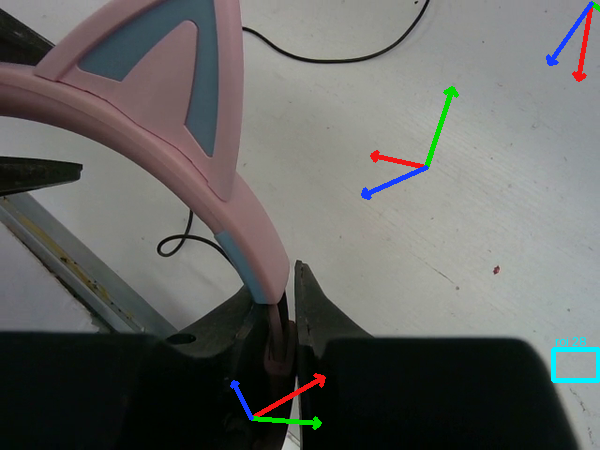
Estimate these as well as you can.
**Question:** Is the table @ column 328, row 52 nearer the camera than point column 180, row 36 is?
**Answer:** nope

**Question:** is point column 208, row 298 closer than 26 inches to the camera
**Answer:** yep

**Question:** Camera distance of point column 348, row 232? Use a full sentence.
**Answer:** The estimated depth of point column 348, row 232 from the camera is 10.8 inches.

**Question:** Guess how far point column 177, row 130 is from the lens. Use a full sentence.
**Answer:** The camera is separated from point column 177, row 130 by 3.4 inches.

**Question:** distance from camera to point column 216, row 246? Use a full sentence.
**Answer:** Relative to the camera, point column 216, row 246 sits at a depth of 11.3 inches.

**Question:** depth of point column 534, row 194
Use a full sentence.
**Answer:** From where the picture was taken, point column 534, row 194 is about 10.2 inches away.

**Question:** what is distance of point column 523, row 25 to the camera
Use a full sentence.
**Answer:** Point column 523, row 25 sits 10.9 inches from the camera.

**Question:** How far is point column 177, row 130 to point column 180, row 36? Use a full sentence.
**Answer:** As the crow flies, point column 177, row 130 to point column 180, row 36 is 0.8 inches.

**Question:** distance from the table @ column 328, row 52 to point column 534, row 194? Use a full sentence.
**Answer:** Between the table @ column 328, row 52 and point column 534, row 194, the distance is 7.5 inches.

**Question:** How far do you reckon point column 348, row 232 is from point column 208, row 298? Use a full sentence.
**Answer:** The actual distance between point column 348, row 232 and point column 208, row 298 is close to 4.7 inches.

